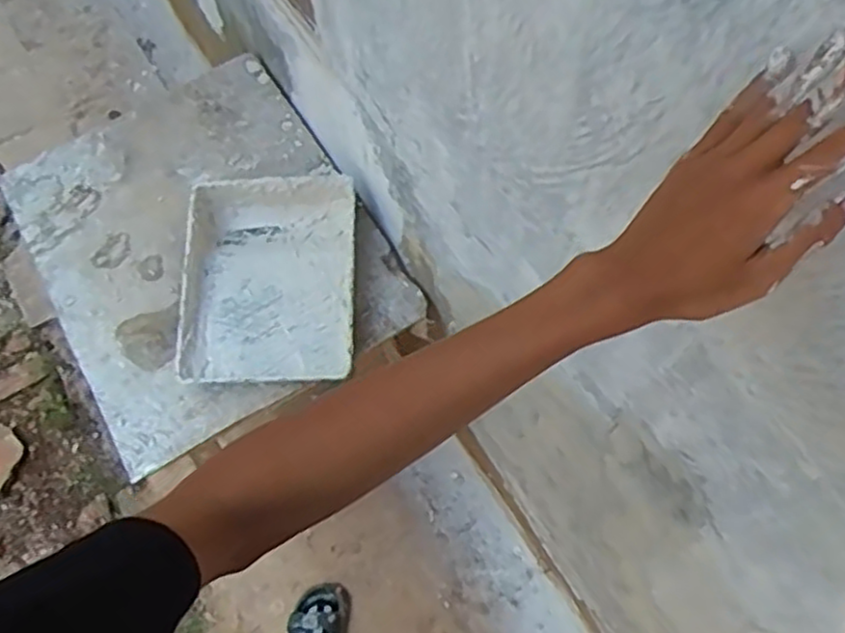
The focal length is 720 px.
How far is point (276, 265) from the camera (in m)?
1.170
